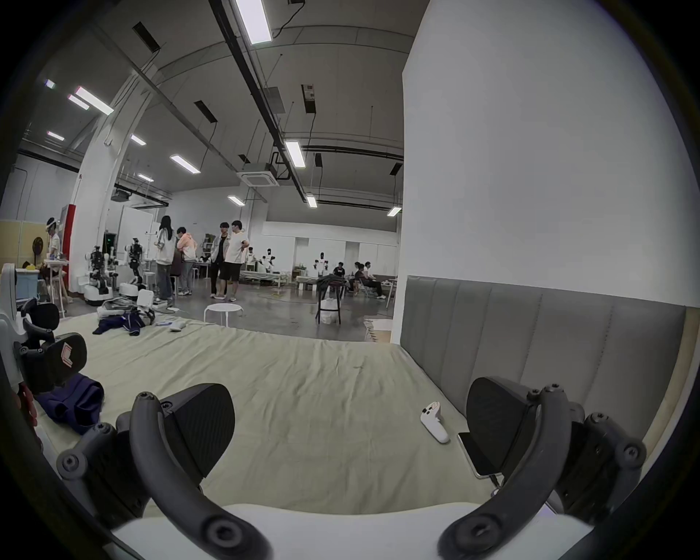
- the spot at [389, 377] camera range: 700 millimetres
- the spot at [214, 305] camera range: 1566 millimetres
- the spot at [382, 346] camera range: 1030 millimetres
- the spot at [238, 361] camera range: 670 millimetres
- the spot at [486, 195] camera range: 552 millimetres
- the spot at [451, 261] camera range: 779 millimetres
